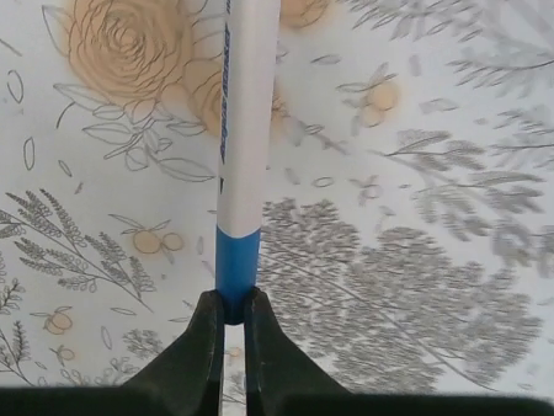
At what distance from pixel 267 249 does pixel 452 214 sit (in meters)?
0.07

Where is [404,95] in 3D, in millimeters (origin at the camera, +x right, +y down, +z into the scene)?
(44, -39, 176)

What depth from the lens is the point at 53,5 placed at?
154 millimetres

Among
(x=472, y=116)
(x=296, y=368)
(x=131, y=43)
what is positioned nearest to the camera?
(x=296, y=368)

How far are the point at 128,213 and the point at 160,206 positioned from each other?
13 millimetres

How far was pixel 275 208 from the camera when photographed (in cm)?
19.3

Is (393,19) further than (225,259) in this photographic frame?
Yes

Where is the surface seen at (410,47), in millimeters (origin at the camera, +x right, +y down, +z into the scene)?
(44, -54, 169)

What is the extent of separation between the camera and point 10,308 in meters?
0.21

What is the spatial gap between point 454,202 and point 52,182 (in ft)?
0.52

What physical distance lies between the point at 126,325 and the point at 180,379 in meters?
0.15

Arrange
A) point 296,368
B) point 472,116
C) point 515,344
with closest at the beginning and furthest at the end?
1. point 296,368
2. point 472,116
3. point 515,344

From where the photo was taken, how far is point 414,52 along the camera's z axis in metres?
0.17

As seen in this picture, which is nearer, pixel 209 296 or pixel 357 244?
pixel 209 296

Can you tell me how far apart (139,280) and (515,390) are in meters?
0.20

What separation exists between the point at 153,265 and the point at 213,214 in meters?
0.04

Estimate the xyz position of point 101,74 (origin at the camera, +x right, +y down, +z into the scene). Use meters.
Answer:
(-0.060, -0.046, 0.165)

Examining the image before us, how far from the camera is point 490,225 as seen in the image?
0.665 feet

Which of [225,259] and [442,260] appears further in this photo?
[442,260]

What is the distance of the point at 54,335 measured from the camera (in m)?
0.21

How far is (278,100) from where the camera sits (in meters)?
0.17

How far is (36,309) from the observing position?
0.21 m

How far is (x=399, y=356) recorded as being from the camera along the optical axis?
0.764 ft
